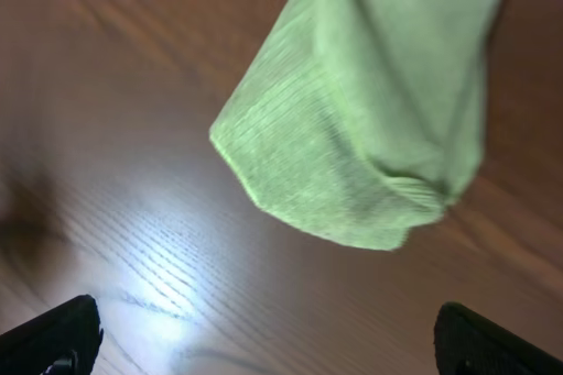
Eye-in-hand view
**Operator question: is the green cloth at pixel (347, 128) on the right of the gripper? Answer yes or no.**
yes

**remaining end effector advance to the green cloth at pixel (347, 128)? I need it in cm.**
20.7

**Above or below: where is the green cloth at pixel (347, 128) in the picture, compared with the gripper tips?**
above

